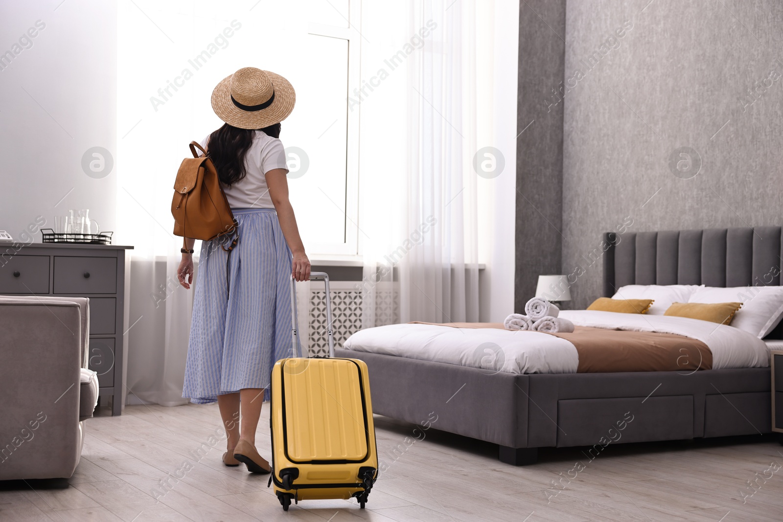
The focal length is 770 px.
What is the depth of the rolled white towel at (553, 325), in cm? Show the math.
Edges: (532, 325), (574, 325)
Actual size ≈ 19.6 cm
Size in pixels = 574 - 532 = 42 px
Depth = focal length · actual size / size in pixels = 770 · 19.6 / 42 = 359.3 cm
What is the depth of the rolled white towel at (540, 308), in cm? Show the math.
Edges: (524, 310), (559, 310)
Actual size ≈ 16.9 cm
Size in pixels = 559 - 524 = 35 px
Depth = focal length · actual size / size in pixels = 770 · 16.9 / 35 = 371.8 cm
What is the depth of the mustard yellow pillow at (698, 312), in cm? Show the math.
Edges: (663, 313), (735, 313)
Actual size ≈ 35.4 cm
Size in pixels = 735 - 663 = 72 px
Depth = focal length · actual size / size in pixels = 770 · 35.4 / 72 = 378.6 cm
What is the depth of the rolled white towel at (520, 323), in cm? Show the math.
Edges: (503, 323), (532, 323)
Actual size ≈ 14.3 cm
Size in pixels = 532 - 503 = 29 px
Depth = focal length · actual size / size in pixels = 770 · 14.3 / 29 = 379.7 cm
